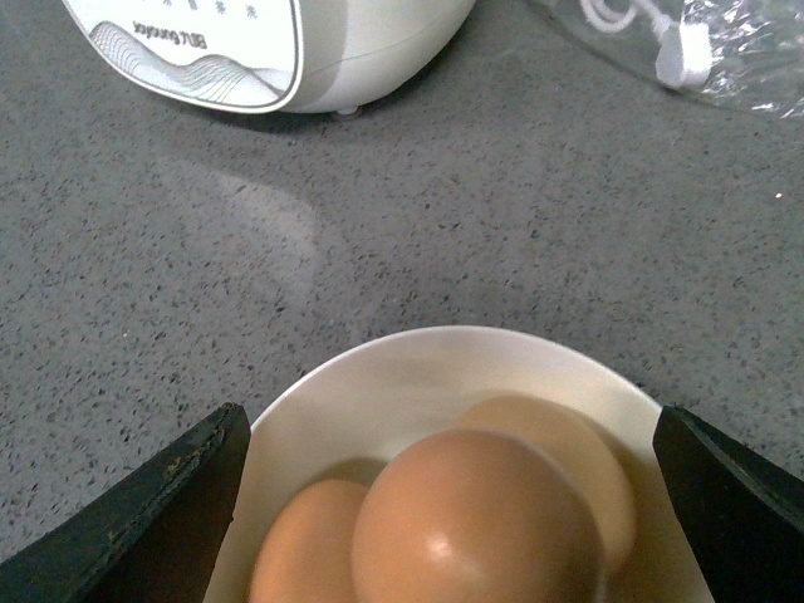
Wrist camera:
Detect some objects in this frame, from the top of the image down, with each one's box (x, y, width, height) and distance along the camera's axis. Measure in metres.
white kitchen appliance: [63, 0, 412, 113], 0.228 m
clear plastic bag: [539, 0, 265, 117], 0.258 m
white cable: [579, 0, 133, 89], 0.268 m
white bowl: [205, 327, 509, 276], 0.136 m
brown egg: [457, 396, 180, 178], 0.119 m
brown egg: [352, 430, 252, 173], 0.073 m
brown egg: [249, 480, 118, 123], 0.106 m

